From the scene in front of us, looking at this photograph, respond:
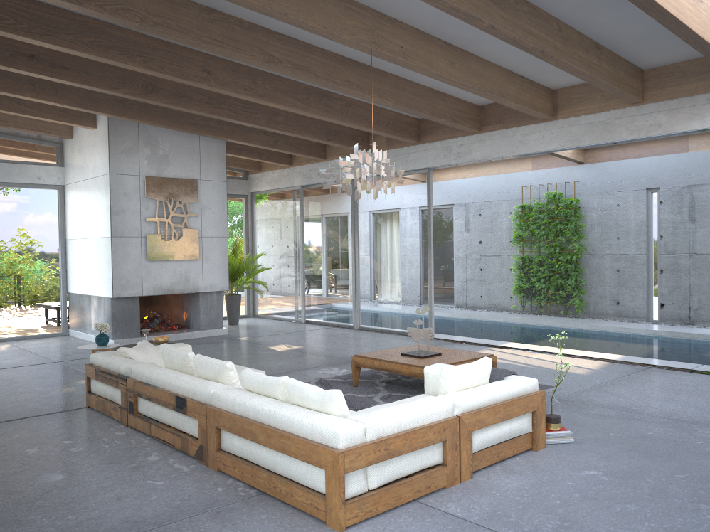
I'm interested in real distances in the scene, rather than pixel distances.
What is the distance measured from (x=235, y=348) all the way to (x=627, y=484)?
21.8 ft

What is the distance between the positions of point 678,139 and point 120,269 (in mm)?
9832

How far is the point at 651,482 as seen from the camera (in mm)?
3880

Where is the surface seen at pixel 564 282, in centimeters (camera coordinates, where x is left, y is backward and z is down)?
(-421, -1266, 32)

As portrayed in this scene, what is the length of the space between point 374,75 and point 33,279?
7.14m

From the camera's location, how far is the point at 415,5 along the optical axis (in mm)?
5962

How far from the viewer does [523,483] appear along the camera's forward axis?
12.8 ft

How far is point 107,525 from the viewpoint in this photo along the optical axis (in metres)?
3.41

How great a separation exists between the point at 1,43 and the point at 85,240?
4.08 metres

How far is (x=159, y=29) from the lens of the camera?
19.3 feet

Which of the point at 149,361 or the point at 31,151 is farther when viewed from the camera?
the point at 31,151

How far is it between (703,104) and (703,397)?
3211 millimetres

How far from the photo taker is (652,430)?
16.3 ft

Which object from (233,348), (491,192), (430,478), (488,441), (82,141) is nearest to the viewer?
(430,478)

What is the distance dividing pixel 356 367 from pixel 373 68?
3.65 meters

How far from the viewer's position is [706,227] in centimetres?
1089

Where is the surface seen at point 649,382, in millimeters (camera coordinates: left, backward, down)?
(-3128, -6690, 1237)

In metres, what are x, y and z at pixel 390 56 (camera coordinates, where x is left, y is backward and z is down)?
(-0.36, -6.27, -2.08)

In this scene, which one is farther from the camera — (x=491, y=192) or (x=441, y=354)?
(x=491, y=192)

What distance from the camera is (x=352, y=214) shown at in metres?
11.5

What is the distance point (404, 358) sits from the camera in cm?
637

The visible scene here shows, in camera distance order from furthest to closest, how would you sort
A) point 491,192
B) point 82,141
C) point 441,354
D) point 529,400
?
point 491,192, point 82,141, point 441,354, point 529,400

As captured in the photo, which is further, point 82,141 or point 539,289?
point 539,289
